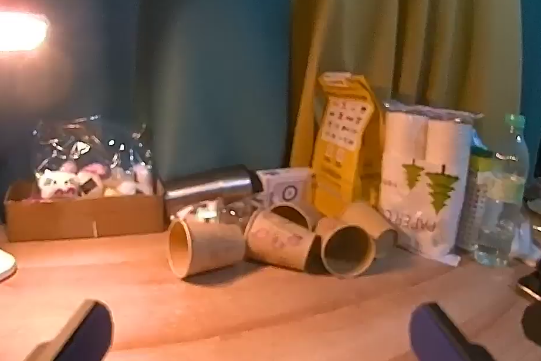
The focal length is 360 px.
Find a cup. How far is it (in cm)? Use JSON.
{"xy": [197, 248], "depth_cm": 42.0}
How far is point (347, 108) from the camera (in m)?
0.608
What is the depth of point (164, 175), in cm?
62.3
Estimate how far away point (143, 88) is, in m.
0.585
